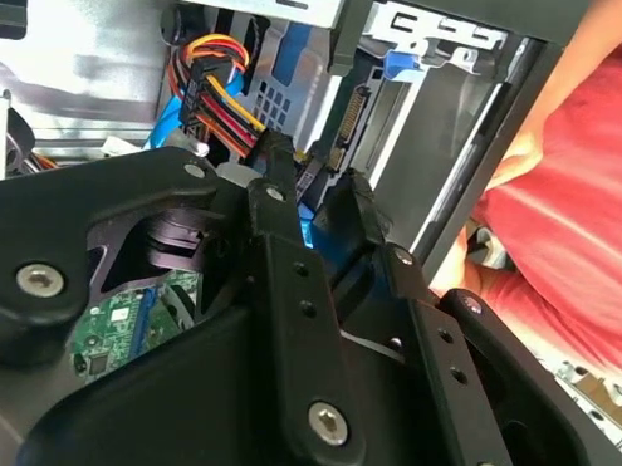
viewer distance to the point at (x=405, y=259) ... 13 cm
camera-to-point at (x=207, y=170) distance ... 11 cm
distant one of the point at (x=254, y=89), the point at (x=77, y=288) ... The point at (x=254, y=89)
